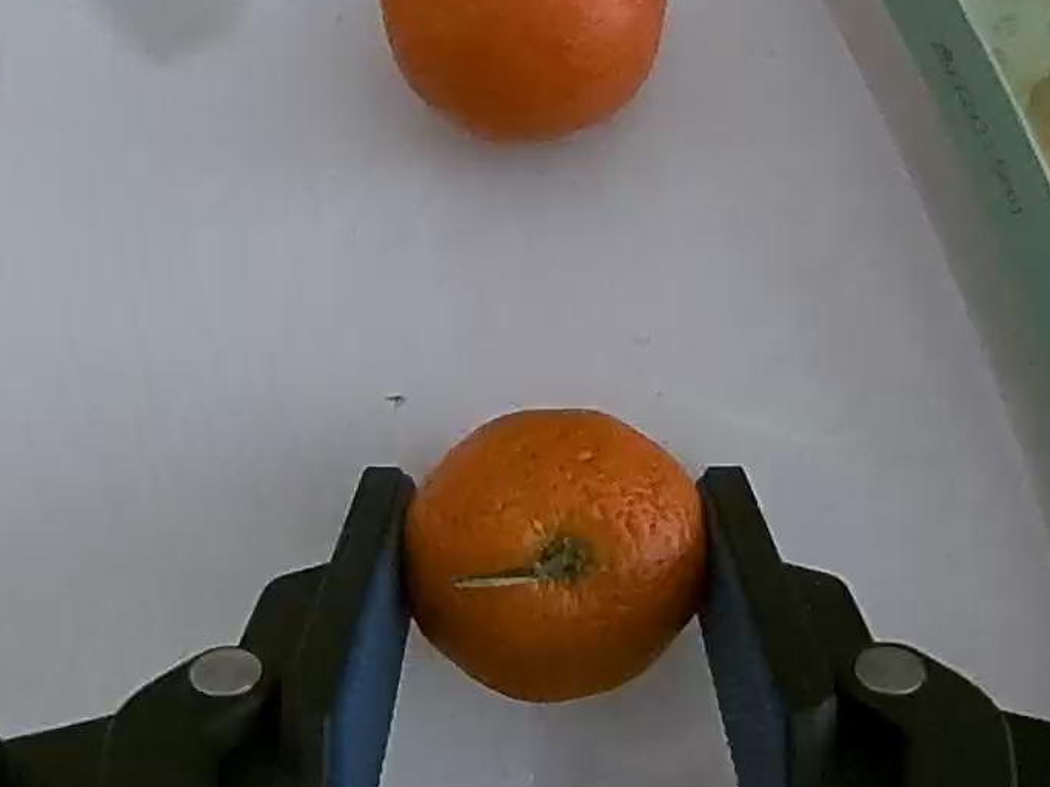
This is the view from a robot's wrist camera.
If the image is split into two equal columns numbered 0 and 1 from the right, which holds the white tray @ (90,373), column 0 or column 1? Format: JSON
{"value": "column 1"}

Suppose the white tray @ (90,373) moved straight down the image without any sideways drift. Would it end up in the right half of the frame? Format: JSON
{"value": "no"}

